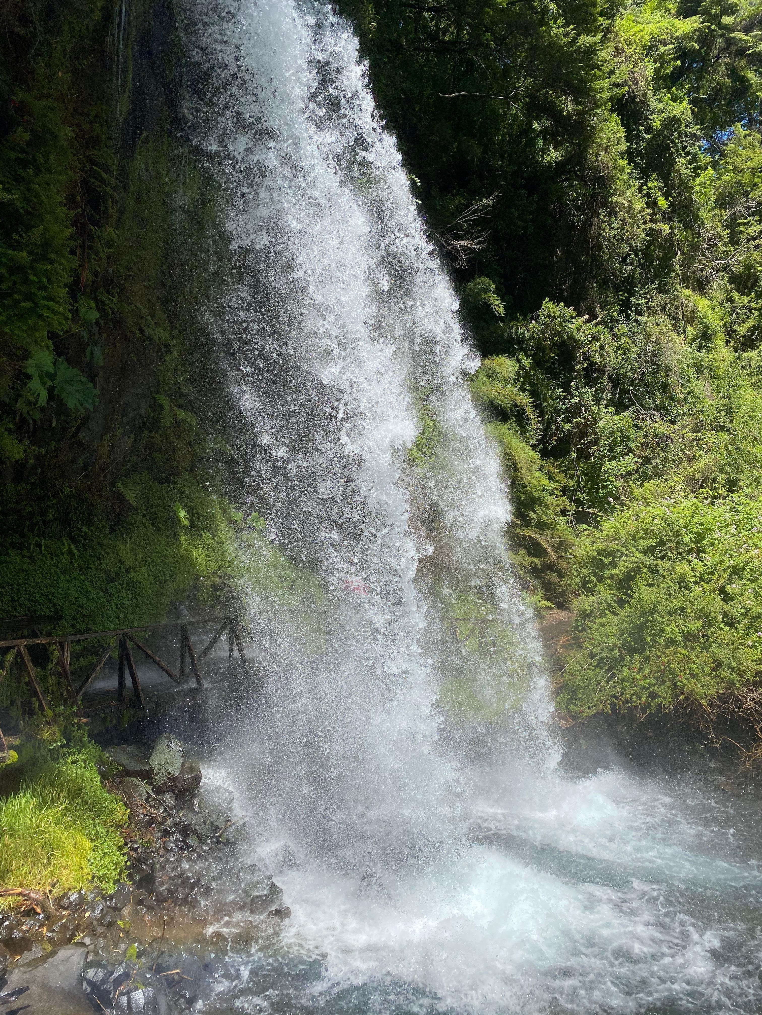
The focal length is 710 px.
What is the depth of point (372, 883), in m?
5.816
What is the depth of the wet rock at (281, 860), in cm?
617.6
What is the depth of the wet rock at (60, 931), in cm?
498.0
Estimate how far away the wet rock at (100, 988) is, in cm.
452.7
